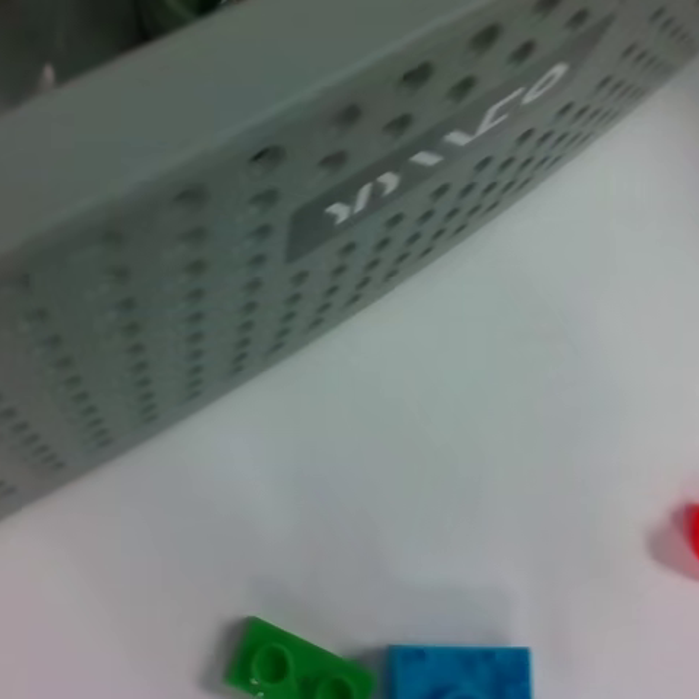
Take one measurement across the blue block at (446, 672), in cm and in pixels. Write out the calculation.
True span ≈ 3.4 cm
Opposite edges: (383, 672), (530, 672)
Apparent span = 530 - 383 = 147 px
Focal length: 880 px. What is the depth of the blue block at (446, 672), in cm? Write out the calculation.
Distance = focal length · true span / apparent span = 880 · 3.4 / 147 = 20.4 cm
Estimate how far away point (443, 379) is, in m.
0.23
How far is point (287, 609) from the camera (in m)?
0.21
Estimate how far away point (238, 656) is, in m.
0.20
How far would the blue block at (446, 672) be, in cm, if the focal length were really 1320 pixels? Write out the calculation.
Distance = focal length · true span / apparent span = 1320 · 3.4 / 147 = 30.5 cm
